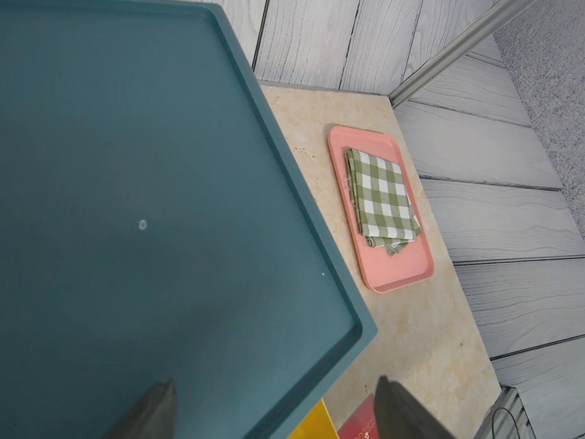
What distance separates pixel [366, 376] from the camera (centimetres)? 44.2
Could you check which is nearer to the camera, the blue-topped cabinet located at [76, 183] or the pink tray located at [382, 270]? blue-topped cabinet
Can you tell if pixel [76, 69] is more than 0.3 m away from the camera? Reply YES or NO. NO.
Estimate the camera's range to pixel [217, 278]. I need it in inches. 4.6
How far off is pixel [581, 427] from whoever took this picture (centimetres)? 61.8
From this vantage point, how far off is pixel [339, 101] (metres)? 0.613
